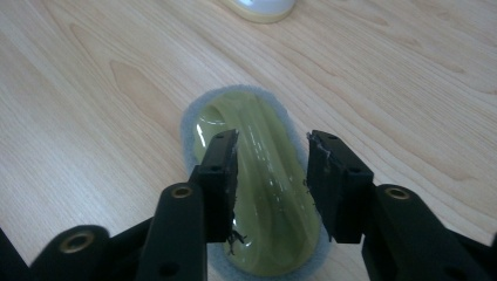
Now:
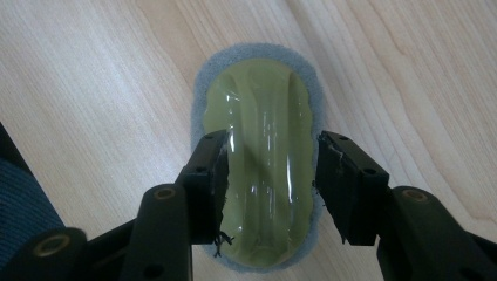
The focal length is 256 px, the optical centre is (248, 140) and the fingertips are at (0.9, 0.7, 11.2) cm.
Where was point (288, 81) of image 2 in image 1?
[257, 100]
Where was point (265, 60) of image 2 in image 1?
[235, 91]
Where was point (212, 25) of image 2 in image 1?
[185, 90]
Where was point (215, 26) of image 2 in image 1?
[187, 91]
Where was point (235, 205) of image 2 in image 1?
[243, 211]
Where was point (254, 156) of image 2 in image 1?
[251, 164]
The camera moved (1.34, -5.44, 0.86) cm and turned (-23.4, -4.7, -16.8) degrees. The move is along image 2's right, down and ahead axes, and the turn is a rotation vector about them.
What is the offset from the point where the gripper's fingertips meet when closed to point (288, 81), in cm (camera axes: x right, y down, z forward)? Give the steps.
Match in image 1: (257, 100)
Lens distortion: small
Without the rotation = (257, 100) rotated by (23.4, 4.7, 16.8) degrees = (312, -12)
Disparity in y = -12 - 81 = -93 px
Pixels from centre = -12 - 140 = -152 px
Depth = (focal length * move down - pixels from centre * move ahead) / disparity = (256 * (-5.44) - (-152) * 0.86) / (-93) = (-1392.64 - (-130.72)) / (-93) = -1261.92 / (-93) = 13.6 cm
Right of the camera = (x - centre x) * depth / focal length = (288 - 248) * 13.6 / 256 = 2.1 cm
Down from the camera = (y - centre y) * depth / focal length = (81 - 140) * 13.6 / 256 = -3.1 cm
Offset = (right, down, depth) - fingertips = (2.1, -3.1, 13.6) - (0.9, 0.7, 11.2) = (1.2, -3.8, 2.4) cm
Would the fingertips close on that exact spot? no
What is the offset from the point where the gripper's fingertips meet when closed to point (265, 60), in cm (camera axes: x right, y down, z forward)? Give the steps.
Match in image 1: (235, 91)
Lens distortion: small
Without the rotation = (235, 91) rotated by (23.4, 4.7, 16.8) degrees = (290, -31)
Disparity in y = -31 - 60 = -91 px
Pixels from centre = -31 - 140 = -171 px
Depth = (focal length * move down - pixels from centre * move ahead) / disparity = (256 * (-5.44) - (-171) * 0.86) / (-91) = (-1392.64 - (-147.06)) / (-91) = -1245.58 / (-91) = 13.7 cm
Right of the camera = (x - centre x) * depth / focal length = (265 - 248) * 13.7 / 256 = 0.9 cm
Down from the camera = (y - centre y) * depth / focal length = (60 - 140) * 13.7 / 256 = -4.3 cm
Offset = (right, down, depth) - fingertips = (0.9, -4.3, 13.7) - (0.9, 0.7, 11.2) = (0.0, -5.0, 2.5) cm
Would the fingertips close on that exact spot? no
